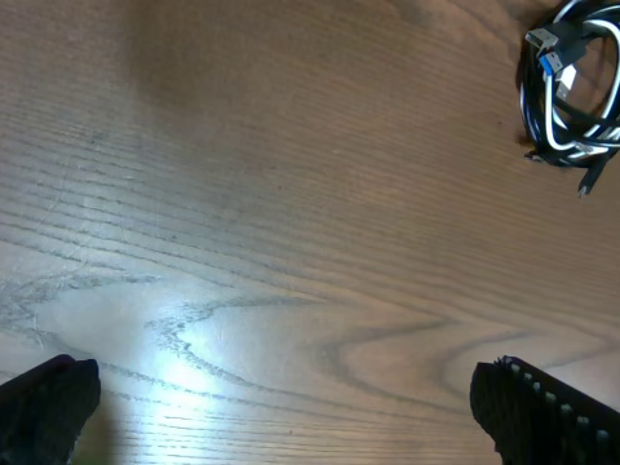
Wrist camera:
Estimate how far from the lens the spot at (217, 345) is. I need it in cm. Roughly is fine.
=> Depth: 27 cm.
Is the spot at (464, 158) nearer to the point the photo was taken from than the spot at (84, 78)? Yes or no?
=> no
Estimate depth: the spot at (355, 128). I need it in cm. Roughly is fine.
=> The depth is 26 cm.
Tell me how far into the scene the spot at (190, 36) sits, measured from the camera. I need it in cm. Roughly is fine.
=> Around 21 cm.
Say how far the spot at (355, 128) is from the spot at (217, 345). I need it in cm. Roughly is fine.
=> Roughly 16 cm in a straight line.
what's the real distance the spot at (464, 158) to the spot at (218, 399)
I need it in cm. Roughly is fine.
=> 23 cm
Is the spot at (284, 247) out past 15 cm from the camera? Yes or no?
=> yes
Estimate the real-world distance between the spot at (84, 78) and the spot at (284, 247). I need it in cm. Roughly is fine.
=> It comes to 14 cm.
